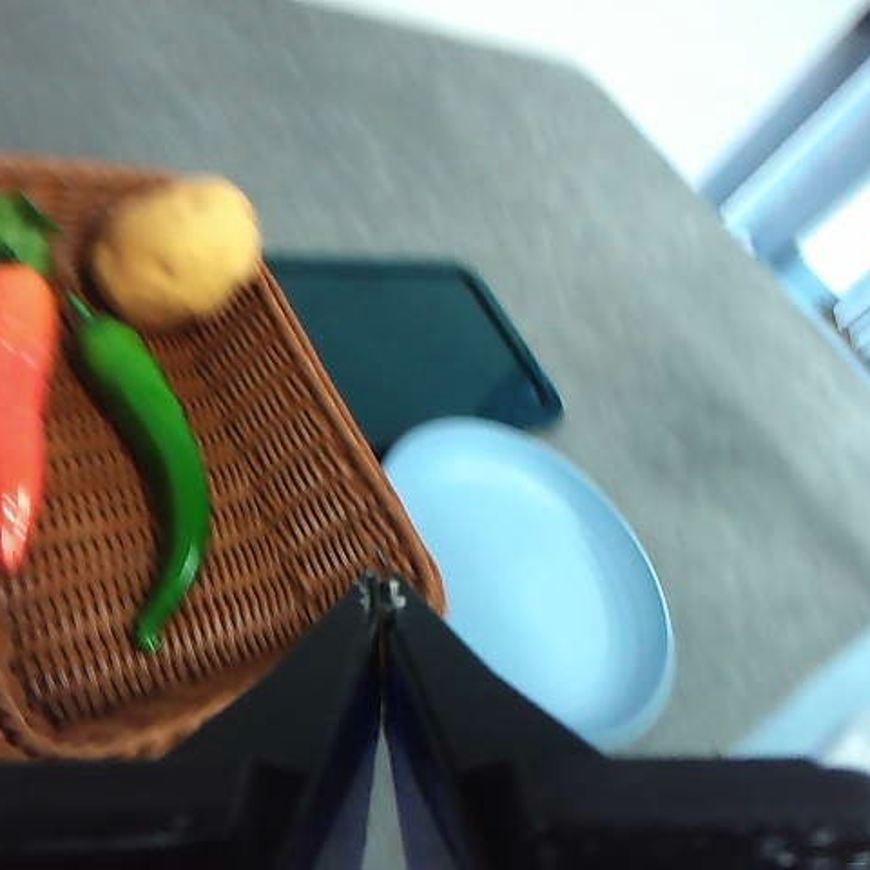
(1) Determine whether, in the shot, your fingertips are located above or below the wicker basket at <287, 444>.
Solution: below
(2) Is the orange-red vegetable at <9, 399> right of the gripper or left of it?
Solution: left
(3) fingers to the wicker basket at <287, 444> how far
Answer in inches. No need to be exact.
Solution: approximately 11 in
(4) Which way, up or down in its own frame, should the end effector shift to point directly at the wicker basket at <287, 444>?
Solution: down
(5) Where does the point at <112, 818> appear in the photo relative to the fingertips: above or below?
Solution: below
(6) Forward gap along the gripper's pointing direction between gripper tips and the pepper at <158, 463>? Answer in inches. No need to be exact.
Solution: approximately 9 in
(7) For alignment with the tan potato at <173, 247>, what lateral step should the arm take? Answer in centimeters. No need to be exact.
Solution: 10 cm left
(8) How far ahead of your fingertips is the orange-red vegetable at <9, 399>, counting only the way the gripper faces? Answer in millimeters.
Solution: approximately 211 mm
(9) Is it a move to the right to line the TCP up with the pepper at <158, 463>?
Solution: no
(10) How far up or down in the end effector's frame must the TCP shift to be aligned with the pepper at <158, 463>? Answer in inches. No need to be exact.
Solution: 3 in down
